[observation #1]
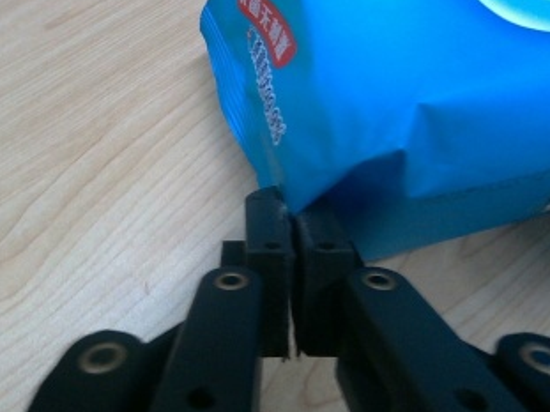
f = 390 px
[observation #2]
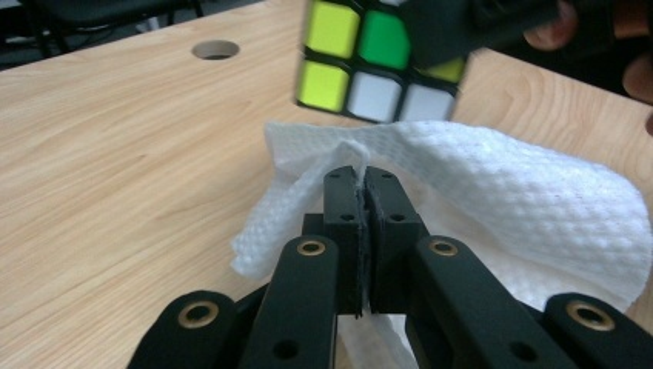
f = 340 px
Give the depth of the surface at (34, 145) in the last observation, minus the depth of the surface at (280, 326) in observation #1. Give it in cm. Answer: 15.7 cm
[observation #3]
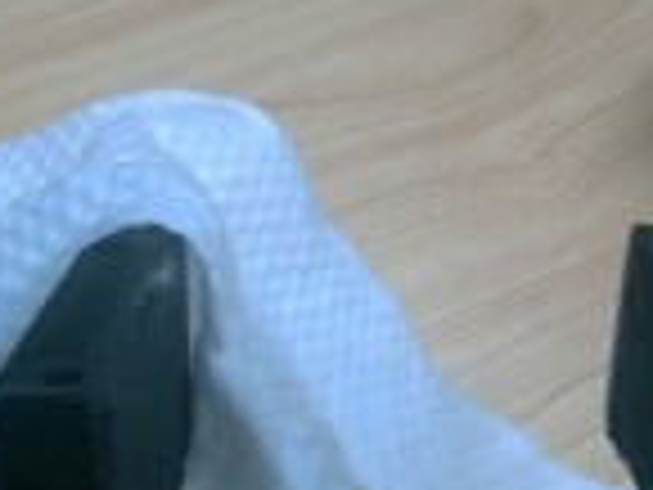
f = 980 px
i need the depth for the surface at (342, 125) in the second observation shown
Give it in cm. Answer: 27.7 cm
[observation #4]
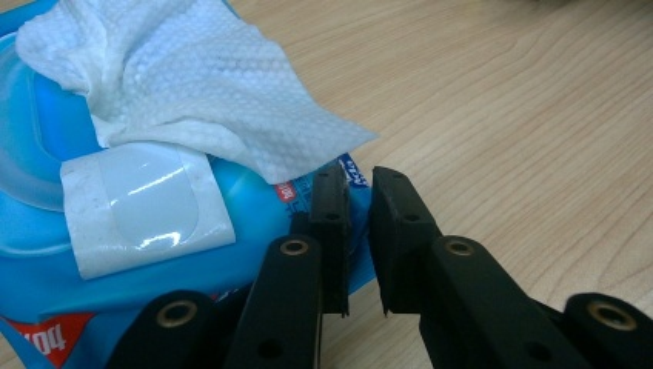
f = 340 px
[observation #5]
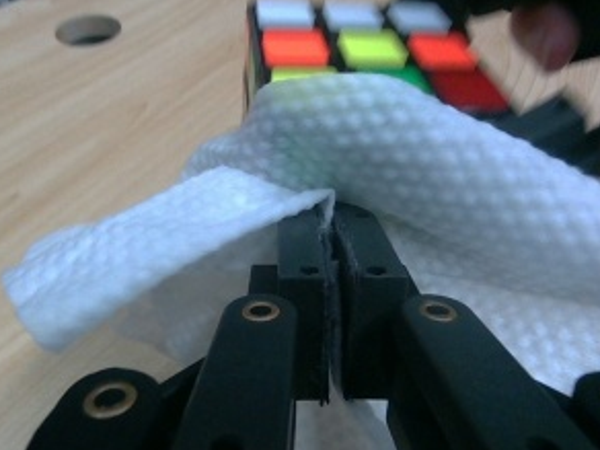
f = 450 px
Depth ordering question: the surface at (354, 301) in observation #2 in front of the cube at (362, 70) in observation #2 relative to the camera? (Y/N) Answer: Y
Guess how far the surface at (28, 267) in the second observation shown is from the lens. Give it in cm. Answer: 17.2 cm
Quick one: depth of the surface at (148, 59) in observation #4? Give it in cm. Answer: 17.3 cm
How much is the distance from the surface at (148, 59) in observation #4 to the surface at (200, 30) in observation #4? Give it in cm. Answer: 3.2 cm
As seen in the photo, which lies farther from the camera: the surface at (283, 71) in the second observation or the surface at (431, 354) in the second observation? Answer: The surface at (283, 71) in the second observation
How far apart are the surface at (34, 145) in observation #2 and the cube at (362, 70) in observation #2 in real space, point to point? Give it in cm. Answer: 25.2 cm
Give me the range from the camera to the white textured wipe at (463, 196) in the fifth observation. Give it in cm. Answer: 9.3 cm
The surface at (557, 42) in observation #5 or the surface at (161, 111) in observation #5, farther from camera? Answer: The surface at (161, 111) in observation #5
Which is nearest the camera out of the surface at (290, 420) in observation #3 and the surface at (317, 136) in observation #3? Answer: The surface at (290, 420) in observation #3
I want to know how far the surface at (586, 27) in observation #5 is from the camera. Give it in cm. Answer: 13.8 cm
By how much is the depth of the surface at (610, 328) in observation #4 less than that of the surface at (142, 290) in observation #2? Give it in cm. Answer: 11.5 cm
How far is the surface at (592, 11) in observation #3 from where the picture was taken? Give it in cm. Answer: 28.3 cm
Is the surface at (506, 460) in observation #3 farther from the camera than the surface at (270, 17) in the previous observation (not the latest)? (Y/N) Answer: N
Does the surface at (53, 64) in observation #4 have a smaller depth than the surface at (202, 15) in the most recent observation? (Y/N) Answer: Y
